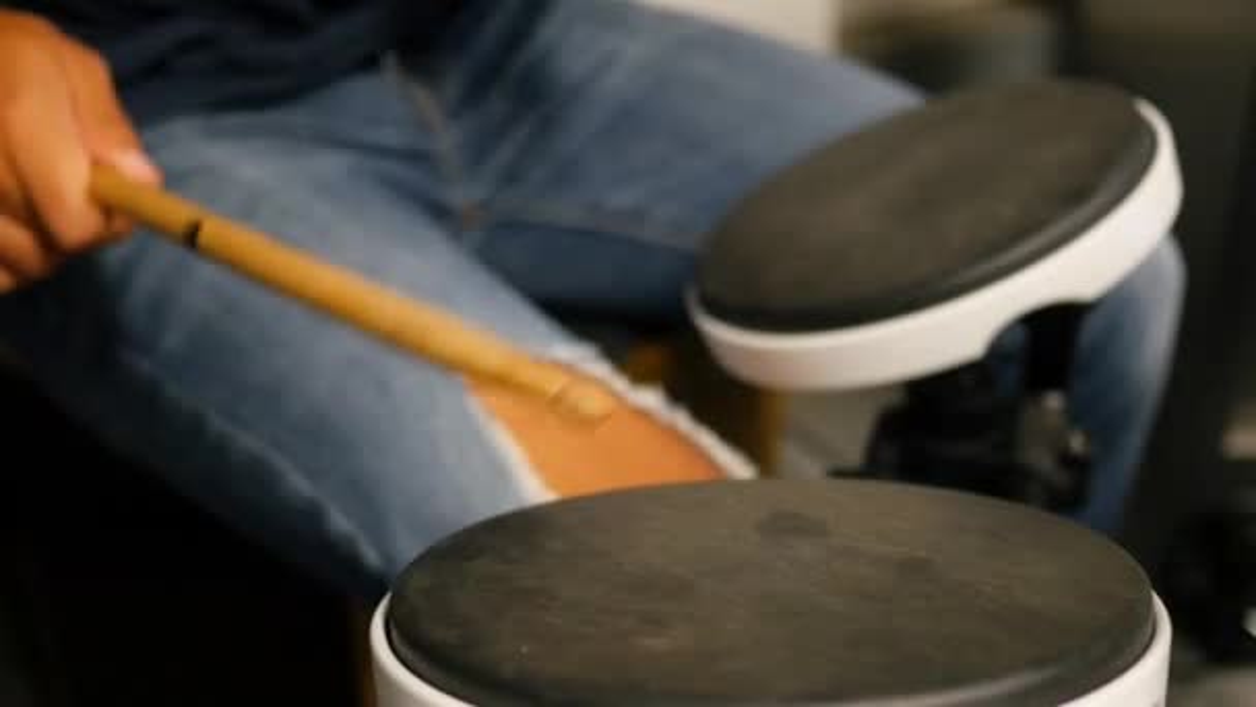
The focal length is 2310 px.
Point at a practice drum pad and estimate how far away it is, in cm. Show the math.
Location: (934, 234)
Opposite edges: (699, 325), (1170, 143)
Size in the image = sqrt((1170 - 699)^2 + (325 - 143)^2) = 505 px
True size: about 20.5 cm
Distance = focal length * true size / size in the image = 2310 * 20.5 / 505 = 93.8 cm
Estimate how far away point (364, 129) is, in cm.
114.1
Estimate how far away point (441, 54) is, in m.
1.239
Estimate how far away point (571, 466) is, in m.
0.924
